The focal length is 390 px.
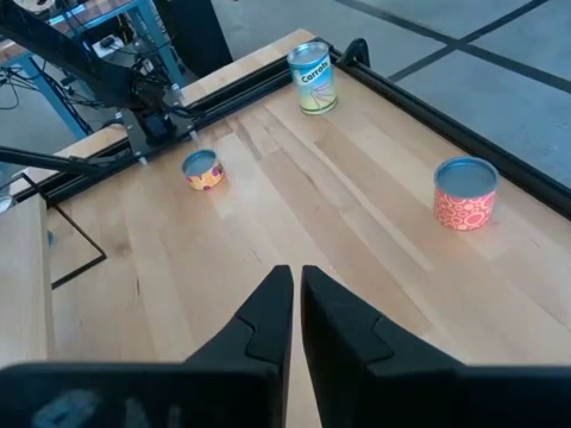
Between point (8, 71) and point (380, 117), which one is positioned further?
point (8, 71)

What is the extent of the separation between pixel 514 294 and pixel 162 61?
199.3cm

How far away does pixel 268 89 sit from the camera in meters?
0.756

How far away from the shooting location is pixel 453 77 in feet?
6.754

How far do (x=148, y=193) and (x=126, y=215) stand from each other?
5.5 cm

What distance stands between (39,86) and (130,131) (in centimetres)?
138.6

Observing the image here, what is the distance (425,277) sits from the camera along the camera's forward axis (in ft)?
1.419

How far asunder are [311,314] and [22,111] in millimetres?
3333

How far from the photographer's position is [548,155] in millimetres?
1591

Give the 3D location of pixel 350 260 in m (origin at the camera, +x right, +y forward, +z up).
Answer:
(0.077, 0.468, -0.057)

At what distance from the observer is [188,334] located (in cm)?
45.6

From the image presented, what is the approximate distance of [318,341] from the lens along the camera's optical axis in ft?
0.290

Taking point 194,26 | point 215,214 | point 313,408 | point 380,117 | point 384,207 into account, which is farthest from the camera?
point 194,26

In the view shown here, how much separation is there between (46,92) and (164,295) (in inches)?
67.92

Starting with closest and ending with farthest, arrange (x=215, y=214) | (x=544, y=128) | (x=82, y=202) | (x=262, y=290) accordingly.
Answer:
1. (x=262, y=290)
2. (x=215, y=214)
3. (x=82, y=202)
4. (x=544, y=128)

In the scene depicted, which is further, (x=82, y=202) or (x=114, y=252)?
(x=82, y=202)

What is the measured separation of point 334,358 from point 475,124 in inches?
77.64

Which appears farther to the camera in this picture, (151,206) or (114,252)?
(151,206)

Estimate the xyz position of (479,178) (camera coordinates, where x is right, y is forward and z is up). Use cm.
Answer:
(21.3, 43.2, 3.9)

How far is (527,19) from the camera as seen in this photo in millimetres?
2244

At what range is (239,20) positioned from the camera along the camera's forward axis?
3.304 metres

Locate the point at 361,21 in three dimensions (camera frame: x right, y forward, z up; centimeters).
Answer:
(53.5, 274.5, 137.2)

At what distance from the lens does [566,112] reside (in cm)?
171.8
